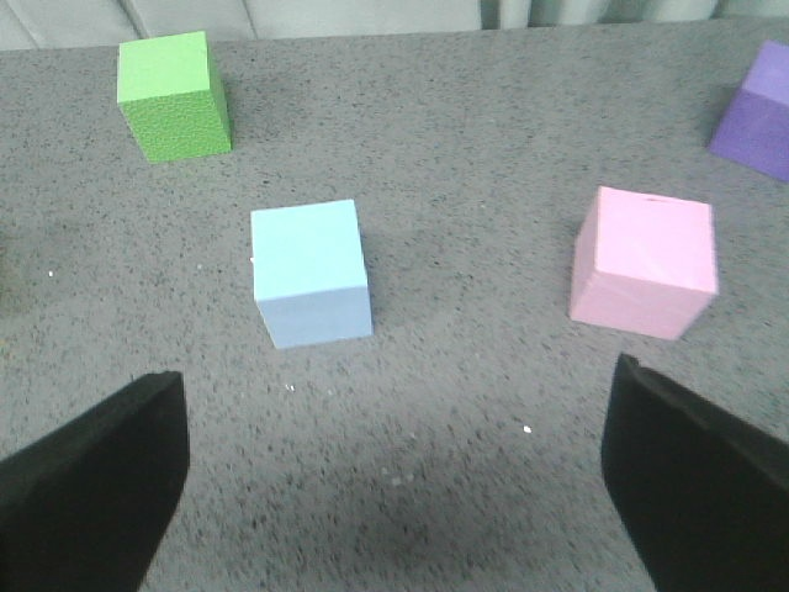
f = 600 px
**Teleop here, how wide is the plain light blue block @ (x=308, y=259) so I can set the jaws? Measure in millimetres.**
58 millimetres.

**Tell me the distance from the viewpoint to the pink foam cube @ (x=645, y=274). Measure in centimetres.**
32.3 centimetres.

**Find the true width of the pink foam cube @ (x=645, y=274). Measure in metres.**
0.080 metres.

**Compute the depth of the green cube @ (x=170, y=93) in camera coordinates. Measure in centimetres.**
40.0 centimetres.

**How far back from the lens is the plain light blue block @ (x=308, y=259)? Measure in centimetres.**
32.9 centimetres.

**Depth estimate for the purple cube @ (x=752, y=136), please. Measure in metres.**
0.417 metres.

